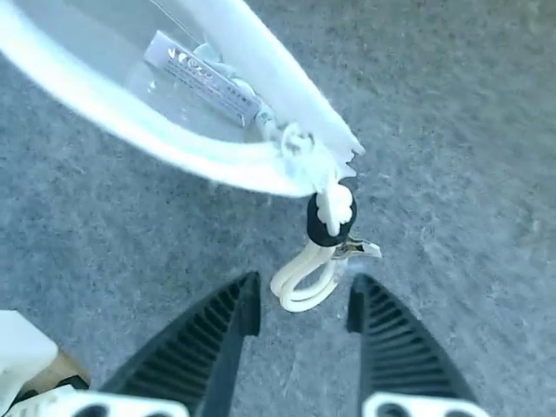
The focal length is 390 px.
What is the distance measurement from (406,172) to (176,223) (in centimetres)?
16.6

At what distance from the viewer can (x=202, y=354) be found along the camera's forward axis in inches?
3.64

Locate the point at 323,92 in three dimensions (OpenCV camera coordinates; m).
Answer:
(0.027, -0.089, 0.299)

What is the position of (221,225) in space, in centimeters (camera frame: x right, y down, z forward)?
(-4.6, 1.1, 27.1)

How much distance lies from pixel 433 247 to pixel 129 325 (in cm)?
20.6

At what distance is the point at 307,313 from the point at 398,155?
0.13 m

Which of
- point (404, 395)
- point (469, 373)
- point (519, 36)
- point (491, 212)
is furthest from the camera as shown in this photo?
point (519, 36)

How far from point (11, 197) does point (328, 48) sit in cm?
26.0

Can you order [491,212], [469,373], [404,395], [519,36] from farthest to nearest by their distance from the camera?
[519,36] → [491,212] → [469,373] → [404,395]

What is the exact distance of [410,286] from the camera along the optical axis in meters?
0.26

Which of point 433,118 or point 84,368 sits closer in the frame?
point 84,368

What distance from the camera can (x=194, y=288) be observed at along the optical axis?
0.852 feet

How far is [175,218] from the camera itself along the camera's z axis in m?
0.27

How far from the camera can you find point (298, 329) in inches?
9.87

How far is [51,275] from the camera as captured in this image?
0.867 ft

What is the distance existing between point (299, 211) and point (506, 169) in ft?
0.50

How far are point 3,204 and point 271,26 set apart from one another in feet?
0.79

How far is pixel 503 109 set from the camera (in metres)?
0.29

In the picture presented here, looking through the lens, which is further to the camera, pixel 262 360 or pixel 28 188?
pixel 28 188

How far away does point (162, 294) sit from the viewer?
0.26m

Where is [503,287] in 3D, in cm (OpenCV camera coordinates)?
(14.0, 5.1, 25.6)

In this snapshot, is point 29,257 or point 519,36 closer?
point 29,257

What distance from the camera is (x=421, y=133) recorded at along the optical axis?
0.947 feet
